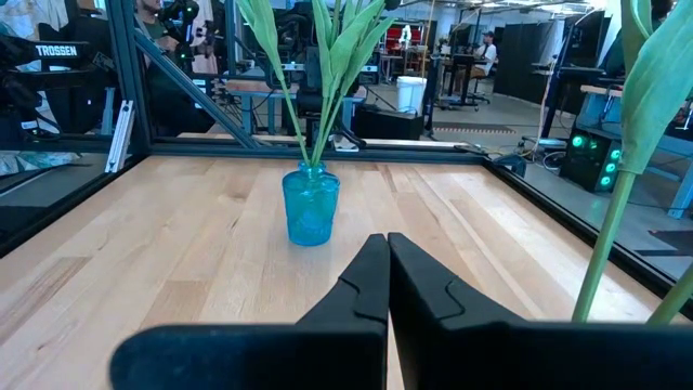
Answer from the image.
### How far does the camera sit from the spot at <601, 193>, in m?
2.900 metres

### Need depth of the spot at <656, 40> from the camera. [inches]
4.6 inches

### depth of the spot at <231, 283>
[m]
0.358 metres

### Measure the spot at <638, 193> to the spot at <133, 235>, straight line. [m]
3.615 metres

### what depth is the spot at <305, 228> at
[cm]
42.5 centimetres

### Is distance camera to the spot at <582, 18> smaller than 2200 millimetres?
no

